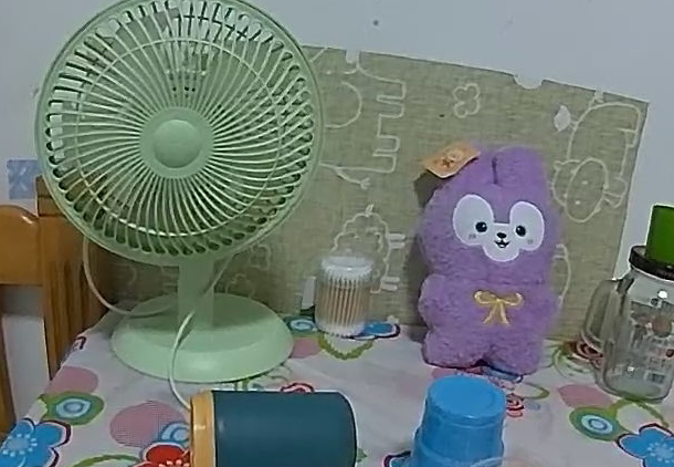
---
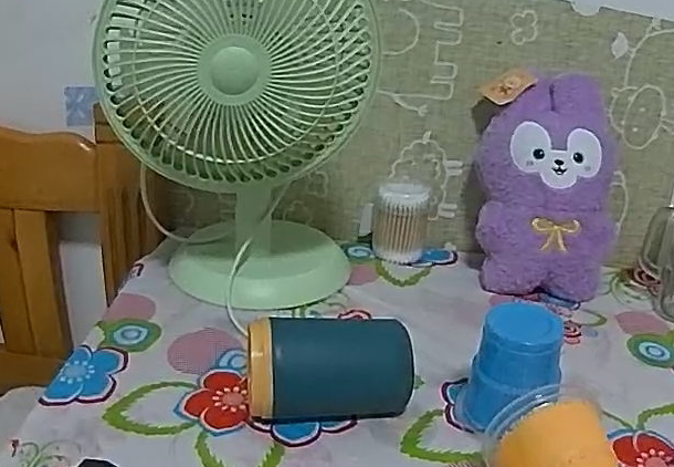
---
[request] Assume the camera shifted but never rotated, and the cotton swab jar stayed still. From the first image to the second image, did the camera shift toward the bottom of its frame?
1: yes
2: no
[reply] 1: yes
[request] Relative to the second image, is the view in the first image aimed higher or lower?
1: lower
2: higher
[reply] 2: higher
